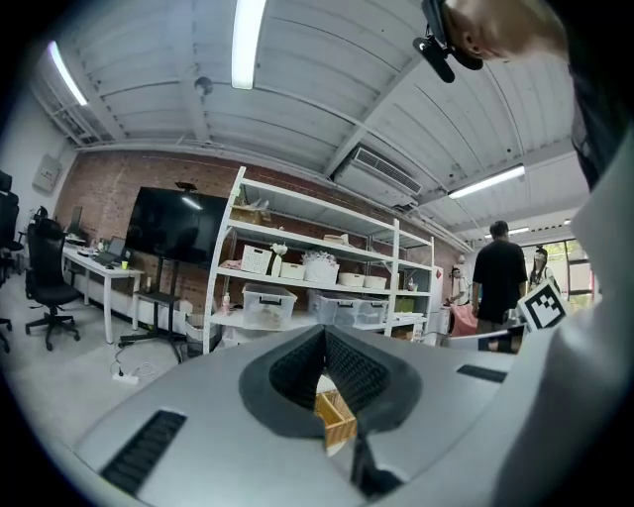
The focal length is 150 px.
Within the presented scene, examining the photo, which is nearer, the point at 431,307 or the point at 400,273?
the point at 431,307

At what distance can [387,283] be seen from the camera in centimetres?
253.3

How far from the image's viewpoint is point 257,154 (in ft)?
5.90

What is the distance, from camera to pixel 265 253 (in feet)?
4.20

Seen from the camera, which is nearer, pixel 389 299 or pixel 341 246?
pixel 341 246

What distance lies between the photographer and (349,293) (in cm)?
211.5

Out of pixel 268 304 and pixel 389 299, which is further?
pixel 389 299

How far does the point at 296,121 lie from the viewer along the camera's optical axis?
1.51 meters

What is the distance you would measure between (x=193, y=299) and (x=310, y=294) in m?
1.48

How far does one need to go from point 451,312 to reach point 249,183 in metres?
4.35

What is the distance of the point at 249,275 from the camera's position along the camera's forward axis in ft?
3.90

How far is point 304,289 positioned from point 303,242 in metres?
0.82

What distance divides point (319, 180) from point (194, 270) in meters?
2.15

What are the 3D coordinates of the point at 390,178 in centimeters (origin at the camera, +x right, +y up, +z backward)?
(101.8, 107.8, -190.5)

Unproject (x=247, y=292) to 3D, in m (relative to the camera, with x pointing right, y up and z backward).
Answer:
(-0.528, -0.285, -1.006)

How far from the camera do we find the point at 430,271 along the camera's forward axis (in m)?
2.23

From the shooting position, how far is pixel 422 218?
9.001 ft
